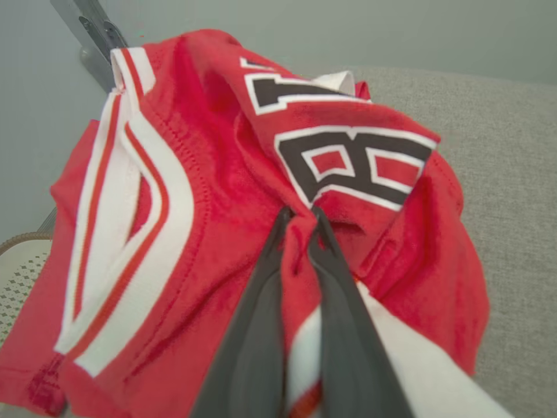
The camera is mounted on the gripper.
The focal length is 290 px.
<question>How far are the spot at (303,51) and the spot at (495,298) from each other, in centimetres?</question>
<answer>55.2 centimetres</answer>
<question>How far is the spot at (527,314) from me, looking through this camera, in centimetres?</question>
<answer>12.0 centimetres</answer>
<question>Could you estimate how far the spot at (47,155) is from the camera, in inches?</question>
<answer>21.3 inches</answer>
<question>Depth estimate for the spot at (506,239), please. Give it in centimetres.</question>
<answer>13.8 centimetres</answer>
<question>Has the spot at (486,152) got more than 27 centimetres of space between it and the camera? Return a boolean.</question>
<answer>false</answer>
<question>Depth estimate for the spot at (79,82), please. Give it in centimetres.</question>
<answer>56.5 centimetres</answer>
